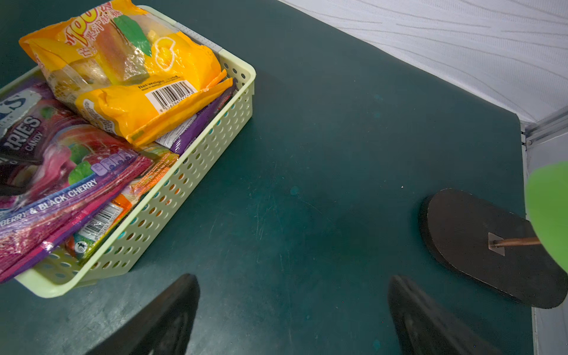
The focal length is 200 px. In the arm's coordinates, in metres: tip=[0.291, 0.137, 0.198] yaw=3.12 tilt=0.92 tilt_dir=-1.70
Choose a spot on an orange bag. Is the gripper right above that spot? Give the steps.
Orange bag: pixel (172, 61)
Where the gripper would land: (270, 279)
Gap right in the image ~ -0.125 m
Gap up in the image ~ 0.201 m
Image right, in the arm's axes = (cos(yaw), sin(yaw)) = (cos(3.12), sin(3.12)) = (-1.000, 0.022)
Image up, in the arm's axes = (-sin(yaw), cos(yaw)) = (-0.022, -1.000)
Move = gap right * image right + gap up * image up = -0.125 * (-1.000, 0.022) + 0.201 * (-0.022, -1.000) = (0.121, -0.204) m
New position = tip + move = (0.291, 0.137) + (0.121, -0.204) = (0.412, -0.067) m
Length of the move = sqrt(0.121**2 + (-0.204)**2) = 0.237 m
Lined up (within 0.02 m)? 0.237 >= 0.02, so no
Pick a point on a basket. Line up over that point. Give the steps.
Basket: pixel (184, 184)
Where the gripper would land: (270, 279)
Gap right in the image ~ -0.117 m
Gap up in the image ~ 0.101 m
Image right, in the arm's axes = (cos(yaw), sin(yaw)) = (cos(3.12), sin(3.12)) = (-1.000, 0.022)
Image up, in the arm's axes = (-sin(yaw), cos(yaw)) = (-0.022, -1.000)
Move = gap right * image right + gap up * image up = -0.117 * (-1.000, 0.022) + 0.101 * (-0.022, -1.000) = (0.115, -0.104) m
New position = tip + move = (0.291, 0.137) + (0.115, -0.104) = (0.406, 0.033) m
Length of the move = sqrt(0.115**2 + (-0.104)**2) = 0.155 m
Lined up already (within 0.02 m)? 0.155 >= 0.02, so no
